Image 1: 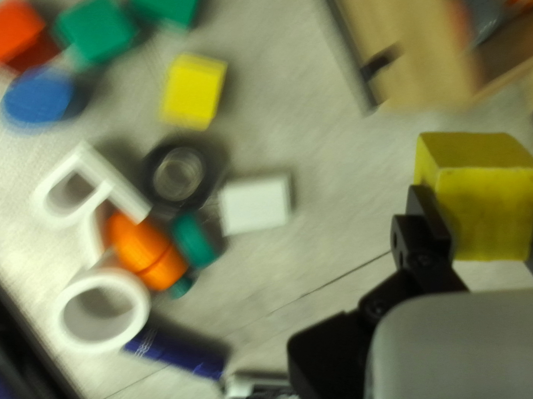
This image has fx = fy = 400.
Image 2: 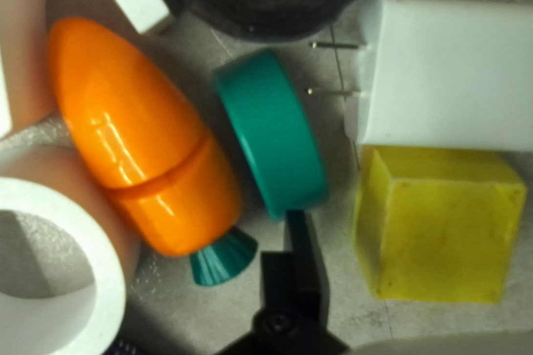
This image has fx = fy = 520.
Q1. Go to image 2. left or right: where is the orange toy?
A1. left

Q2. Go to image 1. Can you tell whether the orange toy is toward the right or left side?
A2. left

